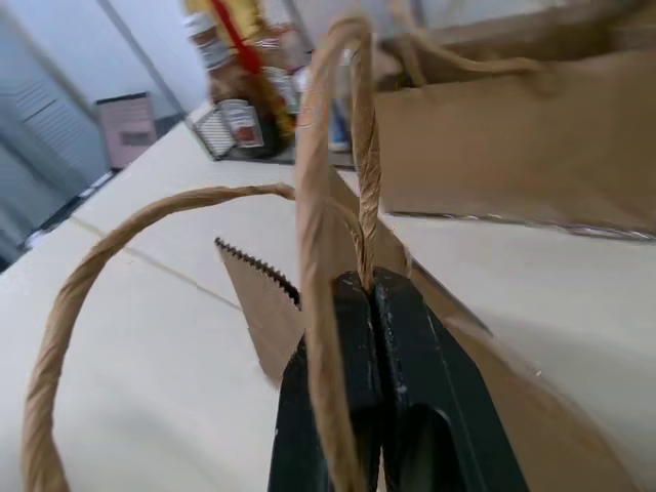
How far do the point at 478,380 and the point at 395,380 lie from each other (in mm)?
13

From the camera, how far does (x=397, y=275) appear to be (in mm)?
86

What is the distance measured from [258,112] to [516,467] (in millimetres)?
516

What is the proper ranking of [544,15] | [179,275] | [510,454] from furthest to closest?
[179,275] → [544,15] → [510,454]

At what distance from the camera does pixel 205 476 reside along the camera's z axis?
27.9 centimetres

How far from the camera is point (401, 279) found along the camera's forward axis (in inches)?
3.30

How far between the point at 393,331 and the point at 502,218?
306 mm

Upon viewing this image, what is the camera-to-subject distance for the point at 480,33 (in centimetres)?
30.0

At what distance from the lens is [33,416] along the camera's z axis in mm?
73

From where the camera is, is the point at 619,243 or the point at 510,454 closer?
the point at 510,454

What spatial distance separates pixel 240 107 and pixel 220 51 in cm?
6.7

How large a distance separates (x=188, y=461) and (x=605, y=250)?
13.29 inches

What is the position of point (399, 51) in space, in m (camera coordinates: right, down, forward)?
(0.063, -0.160, 0.330)

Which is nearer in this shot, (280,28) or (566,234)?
(566,234)

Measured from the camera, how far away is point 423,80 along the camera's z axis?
30.2 centimetres

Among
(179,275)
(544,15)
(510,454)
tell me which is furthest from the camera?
(179,275)

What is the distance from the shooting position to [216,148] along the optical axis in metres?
0.625

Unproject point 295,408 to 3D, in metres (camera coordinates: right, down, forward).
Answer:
(-0.004, 0.025, 0.061)

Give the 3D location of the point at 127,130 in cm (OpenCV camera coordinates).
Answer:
(-49.5, -29.1, 101.6)

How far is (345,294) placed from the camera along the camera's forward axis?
7.6 cm

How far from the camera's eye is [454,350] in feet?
0.221

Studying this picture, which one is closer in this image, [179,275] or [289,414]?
[289,414]

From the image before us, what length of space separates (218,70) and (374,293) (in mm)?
490
